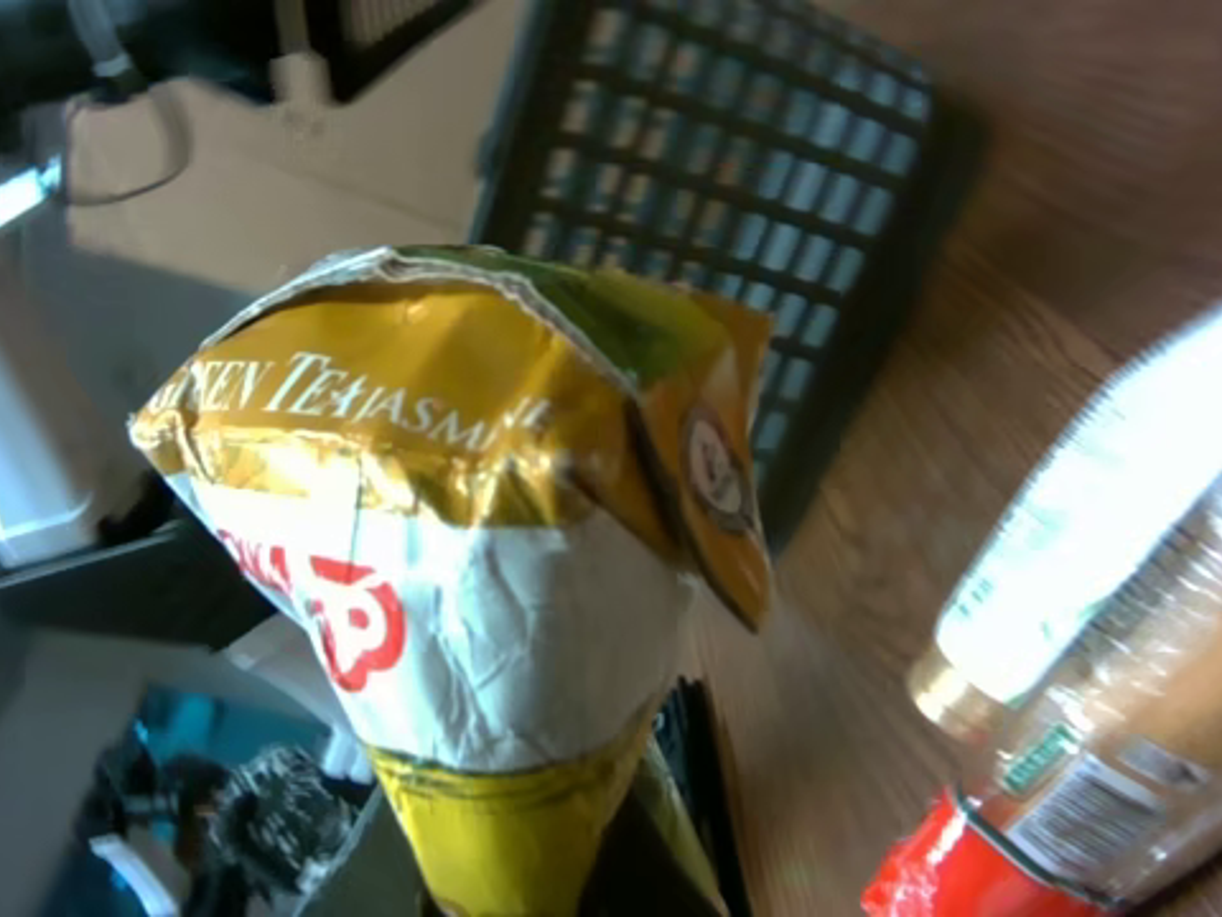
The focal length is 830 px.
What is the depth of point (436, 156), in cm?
96.8
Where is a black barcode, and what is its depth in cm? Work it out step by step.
Location: (1093, 816)
Opposite edges: (1045, 865), (1130, 780)
Span in pixels = sqrt((1130 - 1045)^2 + (865 - 780)^2) = 120 px
Real span: about 3.8 cm
Depth = focal length * real span / span in pixels = 830 * 3.8 / 120 = 26.3 cm
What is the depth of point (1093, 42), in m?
0.420
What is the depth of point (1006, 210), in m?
0.444
